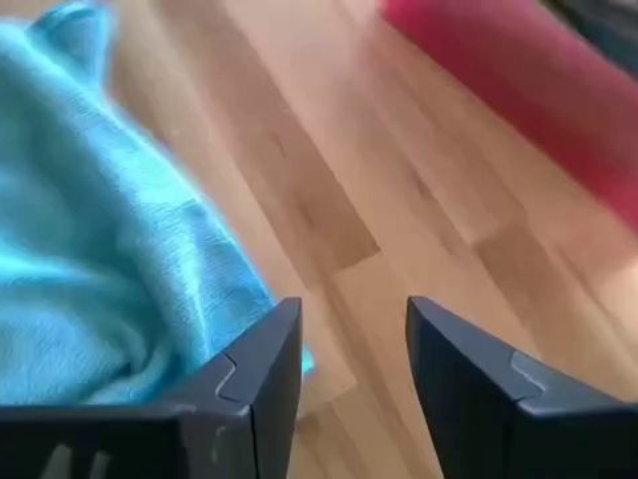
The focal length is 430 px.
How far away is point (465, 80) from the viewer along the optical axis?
10.88 inches

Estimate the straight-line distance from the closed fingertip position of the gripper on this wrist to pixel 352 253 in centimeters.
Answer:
11.1

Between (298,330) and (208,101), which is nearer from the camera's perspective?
(298,330)

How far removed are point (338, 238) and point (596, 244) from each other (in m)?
0.148

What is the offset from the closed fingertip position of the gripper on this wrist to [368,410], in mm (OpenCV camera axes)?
(13, 57, 81)

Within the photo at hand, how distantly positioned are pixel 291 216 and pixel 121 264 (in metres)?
0.084

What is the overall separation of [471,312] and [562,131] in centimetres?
12.6

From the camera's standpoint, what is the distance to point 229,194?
222mm

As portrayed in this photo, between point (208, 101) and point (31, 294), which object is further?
point (208, 101)

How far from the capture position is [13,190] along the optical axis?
0.653 ft

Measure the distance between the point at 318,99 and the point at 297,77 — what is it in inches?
0.77

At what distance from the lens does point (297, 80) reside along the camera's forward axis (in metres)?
0.258

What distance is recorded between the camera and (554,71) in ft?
0.779

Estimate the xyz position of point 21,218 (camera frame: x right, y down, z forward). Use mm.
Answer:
(-138, -10, 196)

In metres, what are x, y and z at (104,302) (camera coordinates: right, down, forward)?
(-0.093, 0.027, 0.185)

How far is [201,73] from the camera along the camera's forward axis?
0.250 meters

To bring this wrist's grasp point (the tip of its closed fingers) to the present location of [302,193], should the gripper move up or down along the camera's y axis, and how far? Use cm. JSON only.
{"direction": "up", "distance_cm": 4.3}

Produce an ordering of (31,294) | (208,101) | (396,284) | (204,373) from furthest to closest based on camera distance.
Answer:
(208,101)
(396,284)
(31,294)
(204,373)

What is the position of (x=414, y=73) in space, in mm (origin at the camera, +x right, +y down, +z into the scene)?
(60, -105, 274)

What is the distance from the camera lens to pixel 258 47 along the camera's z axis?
0.264 meters

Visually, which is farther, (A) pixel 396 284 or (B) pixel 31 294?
(A) pixel 396 284

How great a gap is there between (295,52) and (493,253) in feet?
0.551

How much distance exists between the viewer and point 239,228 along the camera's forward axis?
216mm

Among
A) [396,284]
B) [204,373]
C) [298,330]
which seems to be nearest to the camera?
[204,373]

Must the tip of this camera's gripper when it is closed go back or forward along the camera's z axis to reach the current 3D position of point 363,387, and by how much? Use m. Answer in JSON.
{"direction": "forward", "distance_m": 0.085}

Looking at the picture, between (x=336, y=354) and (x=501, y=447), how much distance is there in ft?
0.455

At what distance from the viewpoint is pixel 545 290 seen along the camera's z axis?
227 mm
